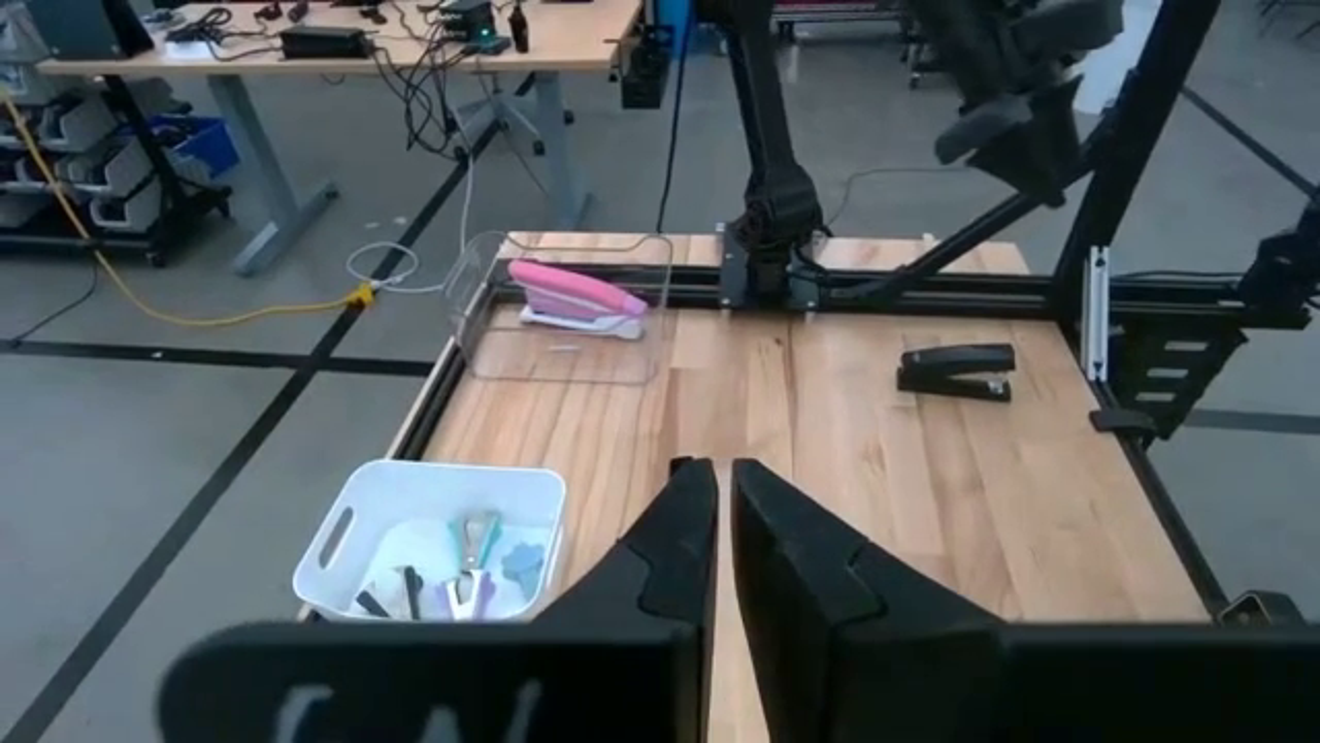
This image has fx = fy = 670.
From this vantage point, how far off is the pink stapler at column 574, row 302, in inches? 32.2 in
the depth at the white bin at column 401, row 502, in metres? 0.619 m
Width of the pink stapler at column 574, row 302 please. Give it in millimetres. 69 mm
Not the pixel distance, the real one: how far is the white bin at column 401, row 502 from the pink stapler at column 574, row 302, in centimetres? 31.8 cm
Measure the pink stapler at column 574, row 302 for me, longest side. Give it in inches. 6.0 in
